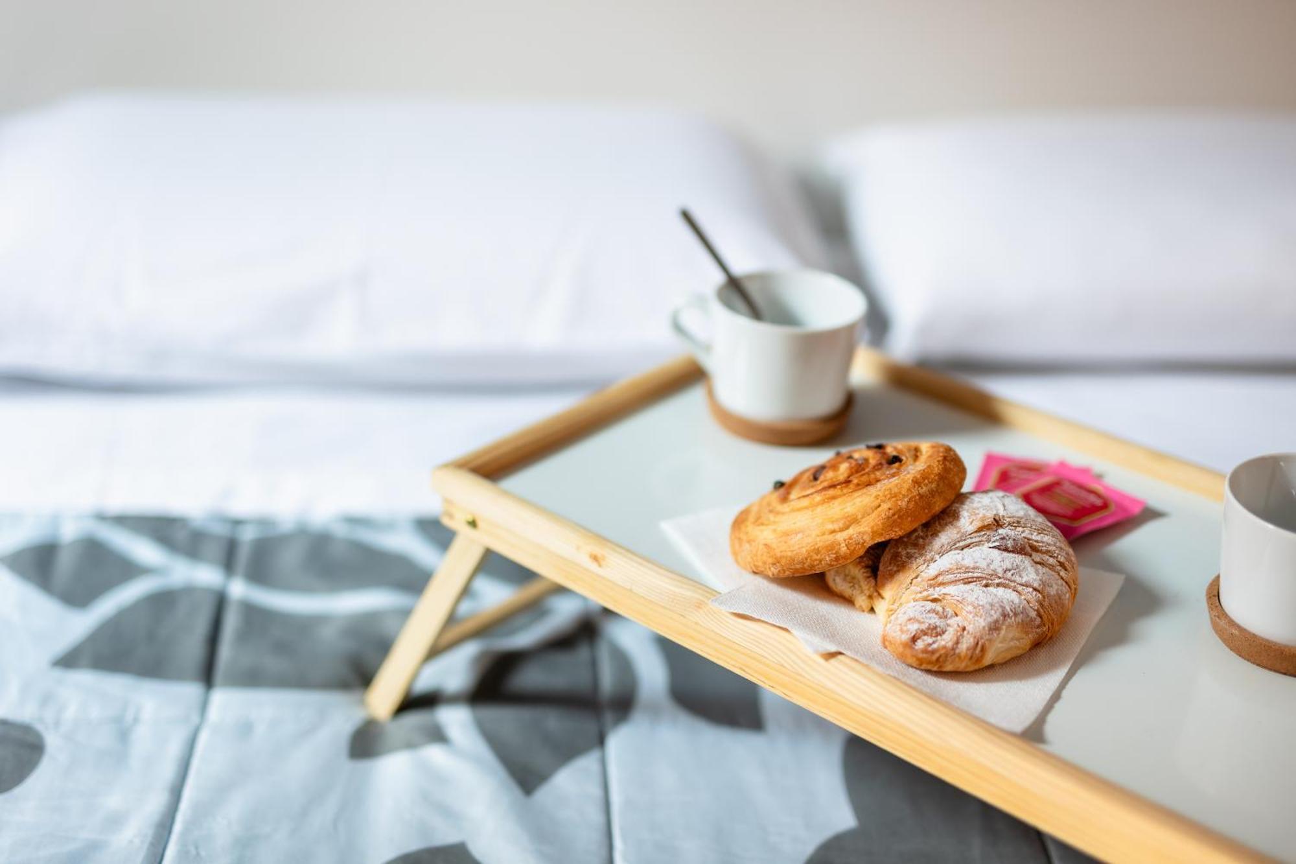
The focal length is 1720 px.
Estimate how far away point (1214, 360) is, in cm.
123.2
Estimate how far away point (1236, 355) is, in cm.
122.6
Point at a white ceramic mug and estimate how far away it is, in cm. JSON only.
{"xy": [777, 343], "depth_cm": 94.8}
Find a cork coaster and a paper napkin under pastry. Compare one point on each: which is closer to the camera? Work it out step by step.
Cork coaster: pixel (780, 427), depth: about 97.0 cm
Paper napkin under pastry: pixel (863, 632), depth: about 81.6 cm
Comparison: 81.6 < 97.0
Closer to the camera: paper napkin under pastry
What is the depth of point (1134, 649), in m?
0.817
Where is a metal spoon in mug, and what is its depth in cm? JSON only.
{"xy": [722, 266], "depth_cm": 97.9}
